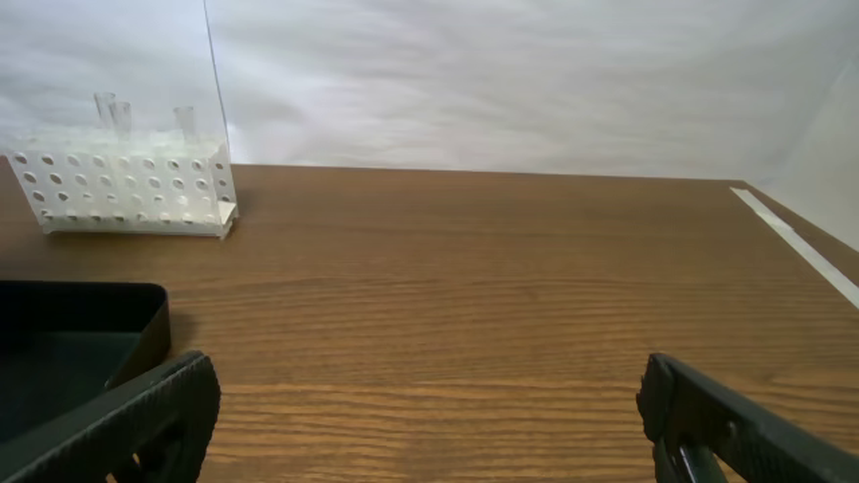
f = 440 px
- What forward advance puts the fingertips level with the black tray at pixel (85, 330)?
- ~7.2 inches.
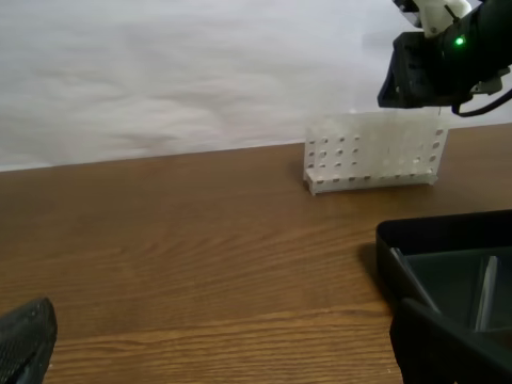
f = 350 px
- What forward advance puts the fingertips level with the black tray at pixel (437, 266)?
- ~8.7 inches.
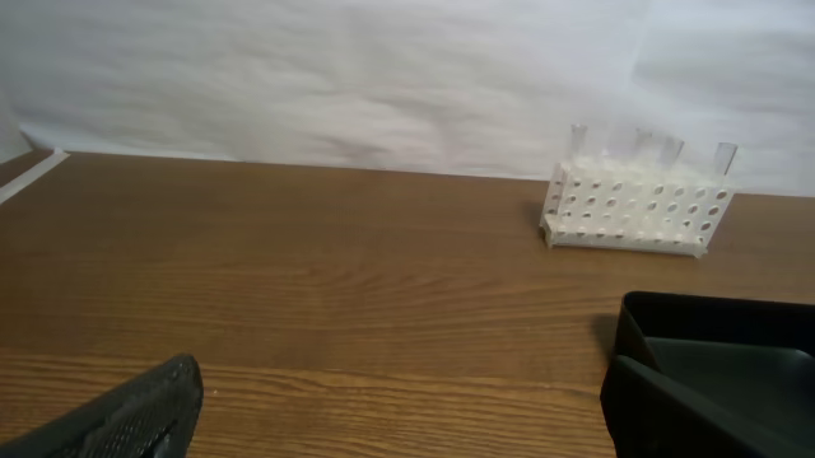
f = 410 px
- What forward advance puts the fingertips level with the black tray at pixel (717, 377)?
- ~7.1 inches.
